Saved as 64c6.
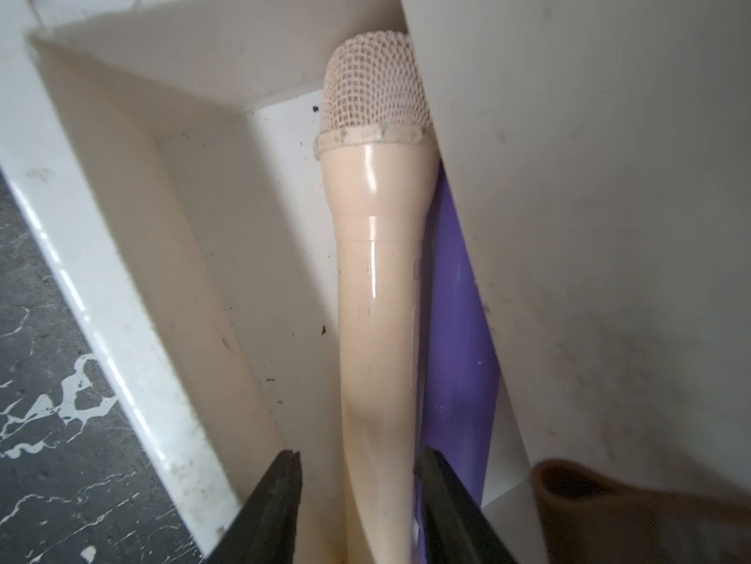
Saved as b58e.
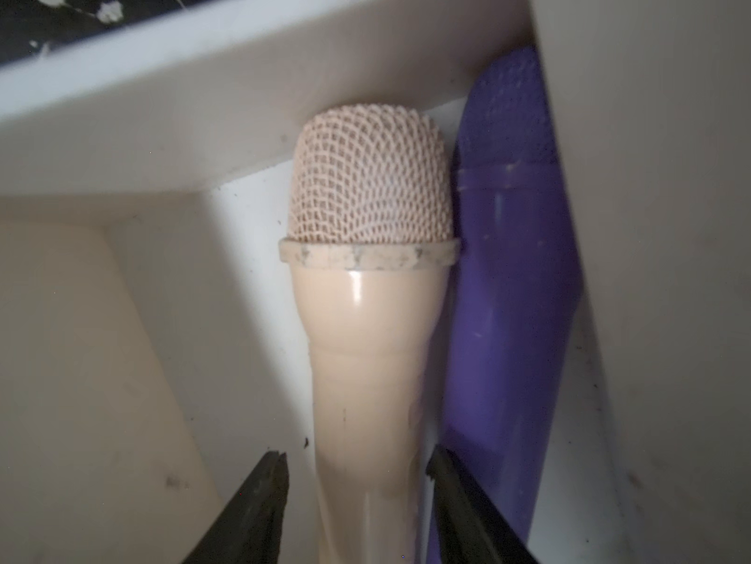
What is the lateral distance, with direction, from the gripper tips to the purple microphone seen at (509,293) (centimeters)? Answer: 3cm right
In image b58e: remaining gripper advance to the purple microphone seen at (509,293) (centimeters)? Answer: 1cm
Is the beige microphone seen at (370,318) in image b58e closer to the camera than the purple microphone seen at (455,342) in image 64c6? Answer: Yes
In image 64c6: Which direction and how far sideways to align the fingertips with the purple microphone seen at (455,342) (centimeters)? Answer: 3cm right
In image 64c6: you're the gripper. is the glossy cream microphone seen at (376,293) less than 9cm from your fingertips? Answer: Yes
